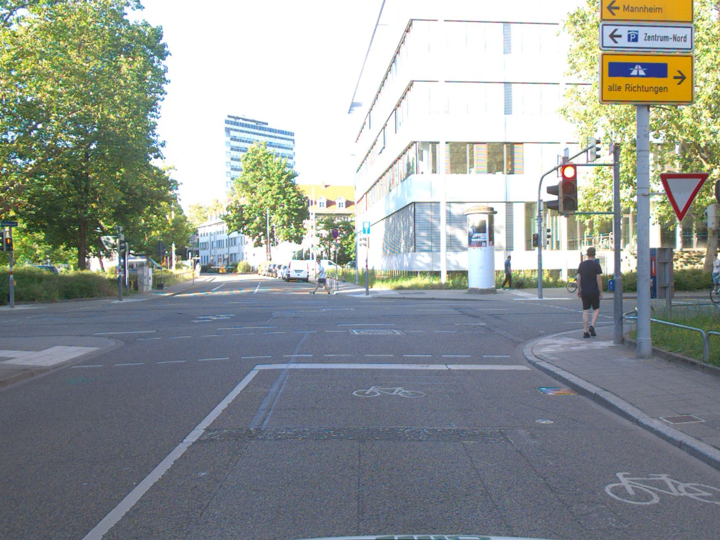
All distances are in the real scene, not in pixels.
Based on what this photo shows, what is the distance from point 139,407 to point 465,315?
14.0 metres

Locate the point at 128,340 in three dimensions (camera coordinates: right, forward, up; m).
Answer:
(-5.22, 16.66, -1.52)

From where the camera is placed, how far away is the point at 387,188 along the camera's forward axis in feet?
203

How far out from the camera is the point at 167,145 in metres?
44.8

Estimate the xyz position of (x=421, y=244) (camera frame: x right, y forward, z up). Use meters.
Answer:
(3.98, 47.04, 1.60)

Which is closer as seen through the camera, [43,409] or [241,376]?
[43,409]

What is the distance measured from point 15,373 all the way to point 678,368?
9.77m

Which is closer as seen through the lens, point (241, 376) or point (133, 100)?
point (241, 376)

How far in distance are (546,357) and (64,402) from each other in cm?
741

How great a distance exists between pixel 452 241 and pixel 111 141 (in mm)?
22639

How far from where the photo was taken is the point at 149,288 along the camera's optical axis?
46769 mm

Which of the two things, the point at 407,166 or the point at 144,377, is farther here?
the point at 407,166

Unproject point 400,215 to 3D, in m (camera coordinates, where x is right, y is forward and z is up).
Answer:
(3.02, 53.55, 3.83)

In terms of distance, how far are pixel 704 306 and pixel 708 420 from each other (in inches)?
360

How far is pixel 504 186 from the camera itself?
4732cm

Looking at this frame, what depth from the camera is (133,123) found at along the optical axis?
3271 centimetres

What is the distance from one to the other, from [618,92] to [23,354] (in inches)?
451

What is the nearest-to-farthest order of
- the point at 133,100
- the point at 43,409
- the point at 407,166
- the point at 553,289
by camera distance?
the point at 43,409
the point at 133,100
the point at 553,289
the point at 407,166

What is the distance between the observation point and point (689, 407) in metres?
7.69

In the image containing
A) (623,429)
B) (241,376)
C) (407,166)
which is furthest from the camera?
(407,166)

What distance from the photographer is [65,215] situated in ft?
140

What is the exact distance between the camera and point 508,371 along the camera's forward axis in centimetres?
1088

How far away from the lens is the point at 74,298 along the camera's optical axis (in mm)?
35544
